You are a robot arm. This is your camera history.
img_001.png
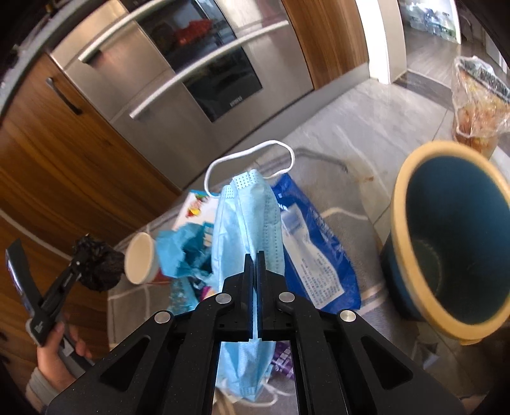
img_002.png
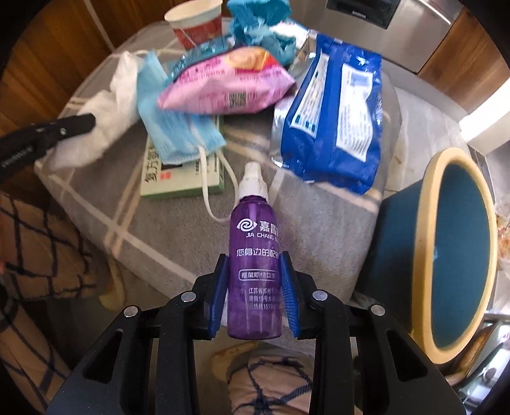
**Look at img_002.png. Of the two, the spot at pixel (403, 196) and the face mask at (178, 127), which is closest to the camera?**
The face mask at (178, 127)

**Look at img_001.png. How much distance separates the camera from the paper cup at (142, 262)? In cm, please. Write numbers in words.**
Twenty-three centimetres

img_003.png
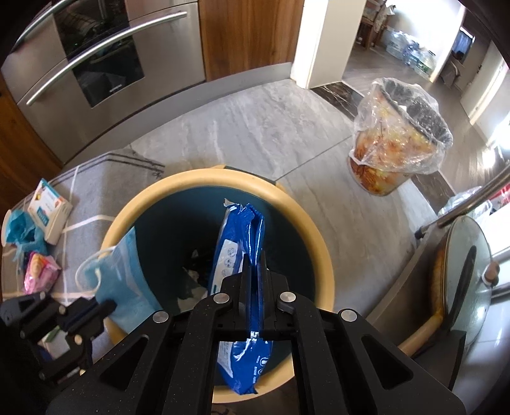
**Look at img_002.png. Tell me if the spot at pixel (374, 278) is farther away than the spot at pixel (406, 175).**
No

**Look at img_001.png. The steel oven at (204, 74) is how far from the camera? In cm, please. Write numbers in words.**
Forty centimetres

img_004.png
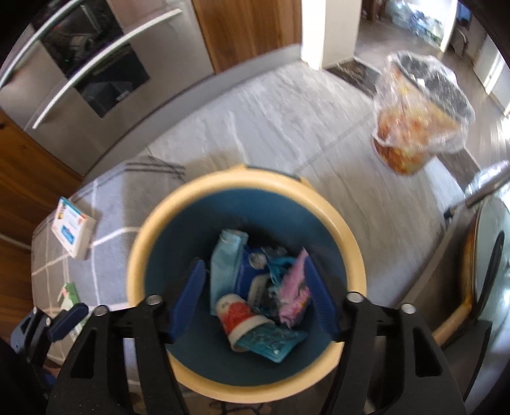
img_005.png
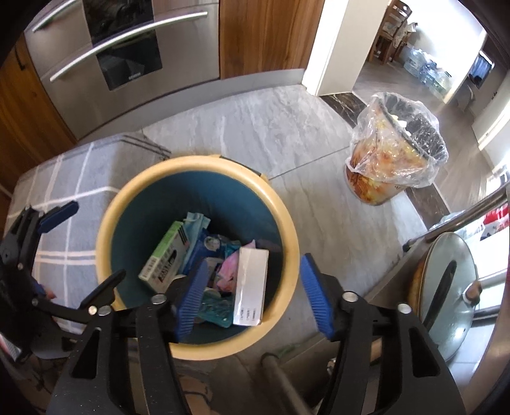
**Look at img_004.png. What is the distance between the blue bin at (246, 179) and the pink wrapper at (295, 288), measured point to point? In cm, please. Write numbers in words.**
Sixteen centimetres

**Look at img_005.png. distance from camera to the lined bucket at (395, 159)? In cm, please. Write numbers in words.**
Thirty-six centimetres

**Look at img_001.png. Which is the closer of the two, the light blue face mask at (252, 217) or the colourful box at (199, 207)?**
The light blue face mask

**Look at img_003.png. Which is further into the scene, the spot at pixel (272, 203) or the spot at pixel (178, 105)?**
The spot at pixel (178, 105)

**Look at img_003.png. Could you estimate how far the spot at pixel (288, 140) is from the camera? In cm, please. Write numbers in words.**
Sixty-one centimetres

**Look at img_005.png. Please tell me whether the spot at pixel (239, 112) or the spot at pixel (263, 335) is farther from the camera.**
The spot at pixel (239, 112)

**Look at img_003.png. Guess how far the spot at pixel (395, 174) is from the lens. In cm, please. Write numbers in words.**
Forty-one centimetres

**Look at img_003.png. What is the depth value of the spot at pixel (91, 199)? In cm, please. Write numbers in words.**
Twenty-four centimetres

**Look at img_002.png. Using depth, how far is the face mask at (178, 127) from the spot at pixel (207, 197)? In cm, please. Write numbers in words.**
Six centimetres

